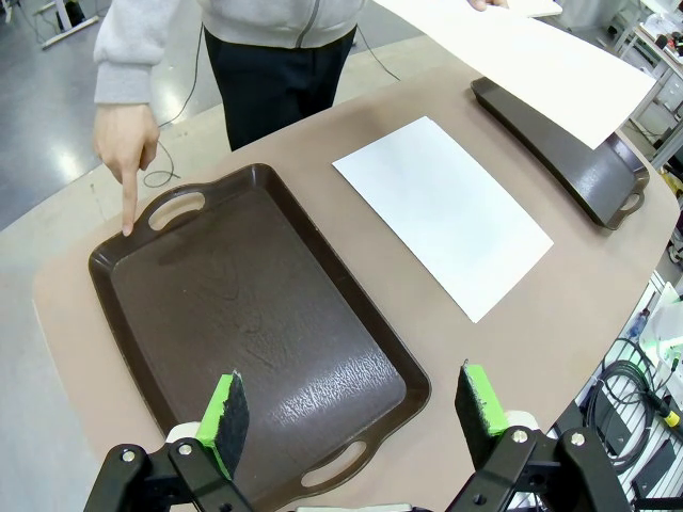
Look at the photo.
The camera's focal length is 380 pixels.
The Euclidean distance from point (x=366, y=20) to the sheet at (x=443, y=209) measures two hundred sixteen centimetres.
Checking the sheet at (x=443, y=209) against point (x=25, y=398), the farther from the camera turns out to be point (x=25, y=398).
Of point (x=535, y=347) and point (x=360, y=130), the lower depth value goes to point (x=535, y=347).
